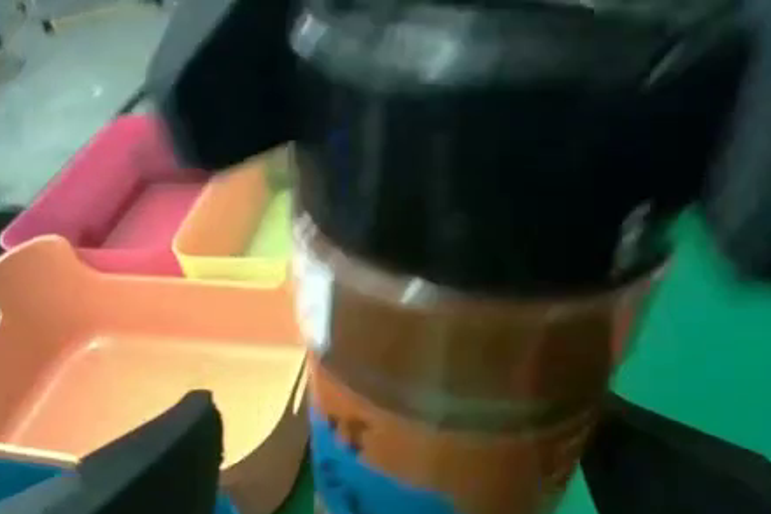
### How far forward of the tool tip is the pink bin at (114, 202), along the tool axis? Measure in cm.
about 38.5 cm

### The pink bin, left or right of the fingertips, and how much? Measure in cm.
20.8 cm left

